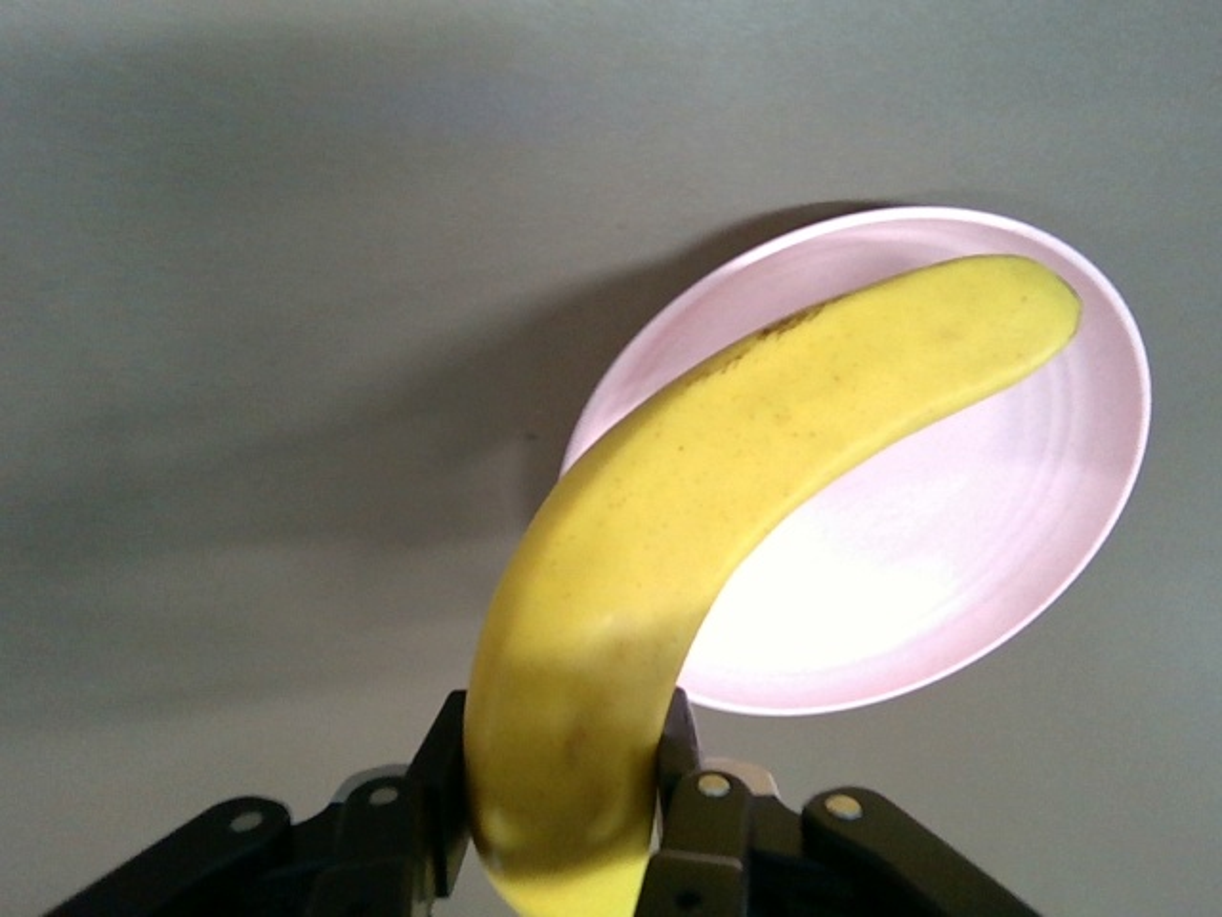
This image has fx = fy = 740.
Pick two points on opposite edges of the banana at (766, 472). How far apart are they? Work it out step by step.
Physical size ≈ 14.0 cm
Edge pixels: (480, 848), (922, 268)
Size in the image = sqrt((922 - 480)^2 + (848 - 268)^2) = 729 px
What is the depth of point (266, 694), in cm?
28.6
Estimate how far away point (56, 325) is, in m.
0.21
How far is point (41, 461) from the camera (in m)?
0.23
